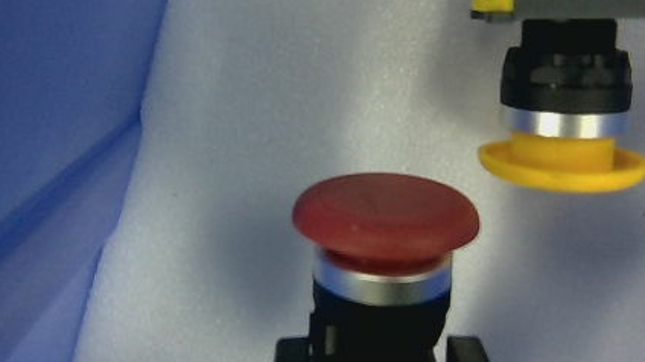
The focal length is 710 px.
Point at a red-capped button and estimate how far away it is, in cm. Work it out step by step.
Position in the image: (381, 222)
Endpoints: (294, 223), (478, 223)
Size in the image = 478 - 294 = 184 px
Physical size ≈ 3.8 cm
Distance from the camera = focal length × physical size / size in the image = 710 × 3.8 / 184 = 14.7 cm
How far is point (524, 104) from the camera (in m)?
0.160
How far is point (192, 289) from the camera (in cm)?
20.2
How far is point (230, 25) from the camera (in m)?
0.184
